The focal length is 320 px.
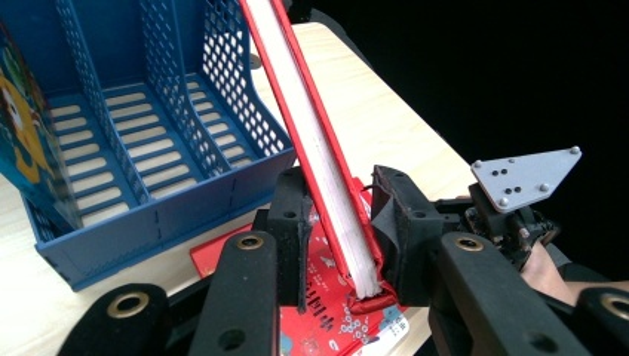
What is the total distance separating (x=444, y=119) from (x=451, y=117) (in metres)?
0.036

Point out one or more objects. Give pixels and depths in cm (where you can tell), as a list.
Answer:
- rack (147,149): 41.6 cm
- flat book (334,315): 34.3 cm
- lifted red book (315,140)

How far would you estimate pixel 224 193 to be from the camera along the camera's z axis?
13.63 inches

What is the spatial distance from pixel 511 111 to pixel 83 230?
3.953ft

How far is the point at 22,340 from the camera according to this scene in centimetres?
27.5

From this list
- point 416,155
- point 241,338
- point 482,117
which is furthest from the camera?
point 482,117

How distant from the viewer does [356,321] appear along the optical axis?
0.346 metres

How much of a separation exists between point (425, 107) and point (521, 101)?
38.6cm

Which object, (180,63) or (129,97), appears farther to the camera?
(129,97)

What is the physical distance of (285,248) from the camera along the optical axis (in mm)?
80

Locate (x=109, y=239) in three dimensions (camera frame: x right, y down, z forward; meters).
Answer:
(-0.178, 0.054, 0.279)

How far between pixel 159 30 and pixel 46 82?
0.172m

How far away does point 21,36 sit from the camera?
0.346m

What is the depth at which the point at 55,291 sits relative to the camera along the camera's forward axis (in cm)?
30.1

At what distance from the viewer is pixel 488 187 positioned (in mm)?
255

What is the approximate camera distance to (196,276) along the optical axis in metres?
0.346

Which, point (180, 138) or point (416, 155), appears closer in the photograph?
point (180, 138)

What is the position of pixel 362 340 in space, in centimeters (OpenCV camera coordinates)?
(5.2, 17.1, 33.8)
